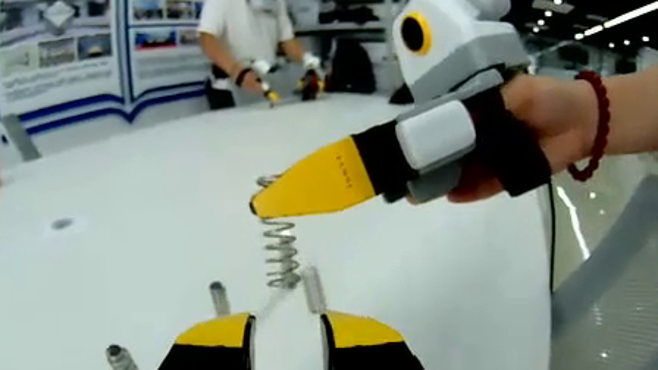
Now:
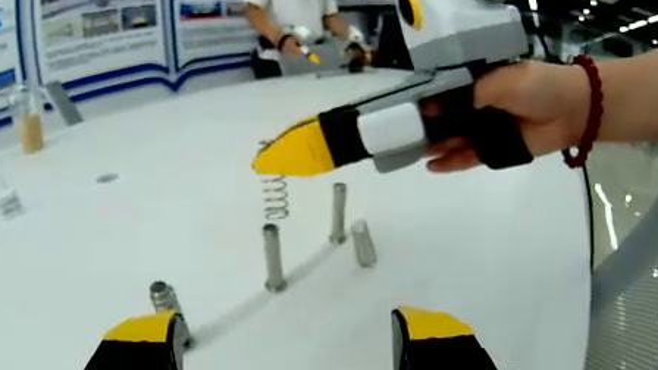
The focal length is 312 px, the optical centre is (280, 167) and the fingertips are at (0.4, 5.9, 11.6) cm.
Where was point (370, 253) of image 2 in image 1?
[321, 302]
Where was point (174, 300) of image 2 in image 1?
[130, 361]
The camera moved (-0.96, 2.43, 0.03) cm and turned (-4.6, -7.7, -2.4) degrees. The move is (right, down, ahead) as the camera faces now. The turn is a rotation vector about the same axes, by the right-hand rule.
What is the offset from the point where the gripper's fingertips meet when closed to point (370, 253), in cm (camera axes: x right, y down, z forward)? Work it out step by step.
Match in image 1: (321, 302)
Lens distortion: too large to triangulate
Depth ≈ 25.3 cm
Right of the camera ≈ 7.7 cm
Down from the camera ≈ 7.4 cm
From the fingertips = (right, down, depth) − fingertips = (7.7, 7.4, 25.3) − (0.4, 5.9, 11.6) = (7.3, 1.5, 13.7) cm
Between the fingers? no
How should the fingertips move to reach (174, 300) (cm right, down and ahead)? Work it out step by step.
Match in image 1: (130, 361)
Lens distortion: too large to triangulate
Depth ≈ 16.5 cm
Right of the camera ≈ -6.3 cm
Down from the camera ≈ 7.8 cm
From the fingertips = (right, down, depth) − fingertips = (-6.3, 7.8, 16.5) − (0.4, 5.9, 11.6) = (-6.7, 1.9, 4.9) cm
Between the fingers? no
